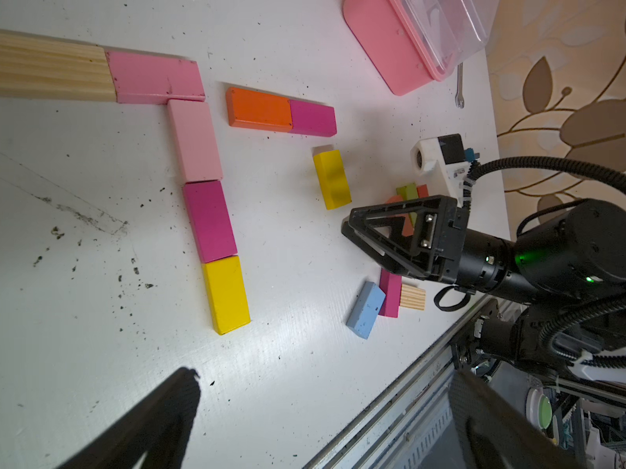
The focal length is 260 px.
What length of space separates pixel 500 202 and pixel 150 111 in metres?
0.694

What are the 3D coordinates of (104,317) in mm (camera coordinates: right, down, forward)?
(-145, 55, 191)

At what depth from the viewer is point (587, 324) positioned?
0.749ft

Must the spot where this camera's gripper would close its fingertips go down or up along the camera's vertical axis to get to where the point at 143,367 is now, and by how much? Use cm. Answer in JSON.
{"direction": "down", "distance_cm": 4.2}

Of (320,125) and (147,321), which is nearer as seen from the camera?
(147,321)

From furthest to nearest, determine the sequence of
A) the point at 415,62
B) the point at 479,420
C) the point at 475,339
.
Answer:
the point at 475,339 > the point at 415,62 > the point at 479,420

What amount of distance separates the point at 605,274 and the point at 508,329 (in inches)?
12.77

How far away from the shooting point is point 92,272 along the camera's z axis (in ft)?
0.619

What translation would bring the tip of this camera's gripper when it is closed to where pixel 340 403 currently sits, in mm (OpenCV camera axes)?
(28, 134, 209)

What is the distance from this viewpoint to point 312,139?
0.299 metres

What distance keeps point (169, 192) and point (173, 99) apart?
6.8cm

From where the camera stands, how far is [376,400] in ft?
1.118

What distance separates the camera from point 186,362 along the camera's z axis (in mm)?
218

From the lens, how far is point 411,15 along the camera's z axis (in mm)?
293

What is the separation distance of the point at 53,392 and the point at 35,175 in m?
0.131

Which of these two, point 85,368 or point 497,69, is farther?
point 497,69

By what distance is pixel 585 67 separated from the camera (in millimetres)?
513

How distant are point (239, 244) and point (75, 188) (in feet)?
0.385

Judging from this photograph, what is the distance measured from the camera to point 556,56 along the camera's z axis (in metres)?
0.543

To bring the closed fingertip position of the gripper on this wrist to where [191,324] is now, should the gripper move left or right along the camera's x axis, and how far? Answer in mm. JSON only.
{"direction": "left", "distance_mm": 104}

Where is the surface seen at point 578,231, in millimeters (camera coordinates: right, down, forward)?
(205, -3, 191)

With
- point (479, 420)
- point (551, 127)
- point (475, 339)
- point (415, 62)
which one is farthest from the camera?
point (551, 127)

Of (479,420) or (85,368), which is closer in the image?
(479,420)

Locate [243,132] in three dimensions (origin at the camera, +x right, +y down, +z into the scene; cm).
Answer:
(-6.6, -9.2, 25.4)

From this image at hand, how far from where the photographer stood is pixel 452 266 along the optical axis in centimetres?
22.8

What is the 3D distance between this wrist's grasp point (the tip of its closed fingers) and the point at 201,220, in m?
0.165

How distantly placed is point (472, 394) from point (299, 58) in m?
0.323
